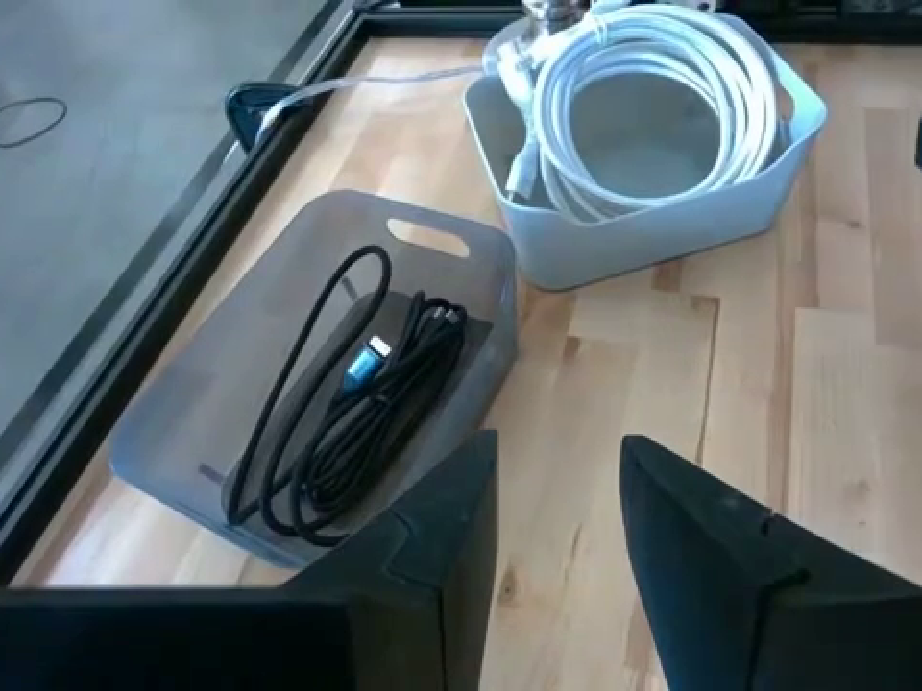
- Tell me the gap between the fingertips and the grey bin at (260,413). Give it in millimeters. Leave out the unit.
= 314
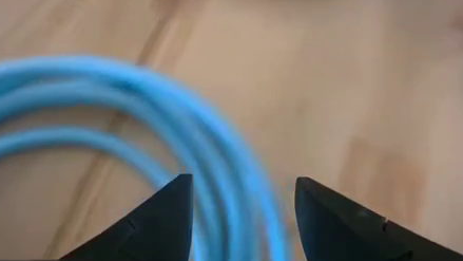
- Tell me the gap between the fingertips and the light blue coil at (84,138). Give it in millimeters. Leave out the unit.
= 70
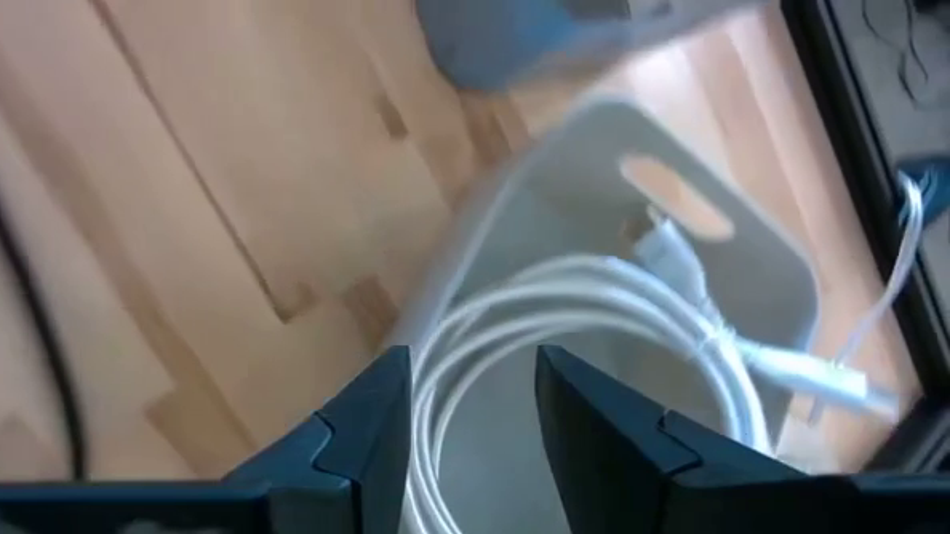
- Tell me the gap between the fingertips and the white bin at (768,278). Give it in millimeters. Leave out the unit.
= 166
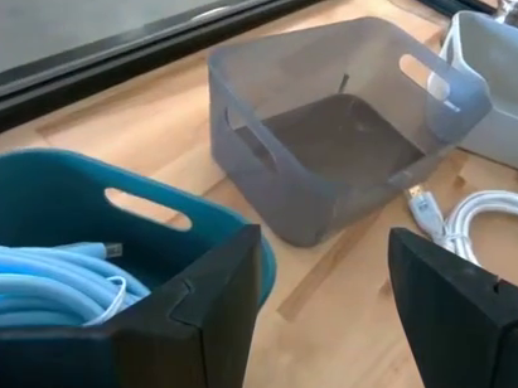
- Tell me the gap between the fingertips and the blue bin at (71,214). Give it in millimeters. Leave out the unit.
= 164
